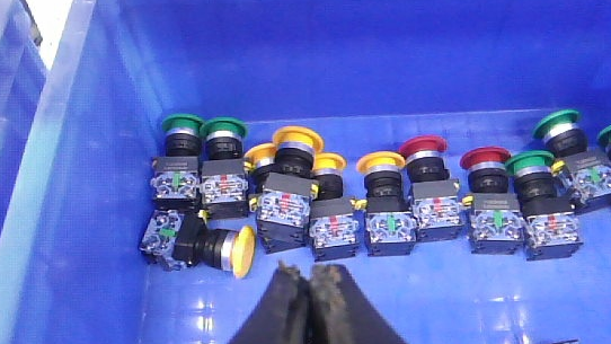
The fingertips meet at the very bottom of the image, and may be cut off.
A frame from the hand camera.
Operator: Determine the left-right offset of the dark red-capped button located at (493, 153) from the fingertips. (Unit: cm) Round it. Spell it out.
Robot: fifteen centimetres right
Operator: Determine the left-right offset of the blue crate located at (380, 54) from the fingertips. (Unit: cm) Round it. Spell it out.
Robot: six centimetres right
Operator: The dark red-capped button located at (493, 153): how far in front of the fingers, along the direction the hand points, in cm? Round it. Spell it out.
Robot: thirty centimetres
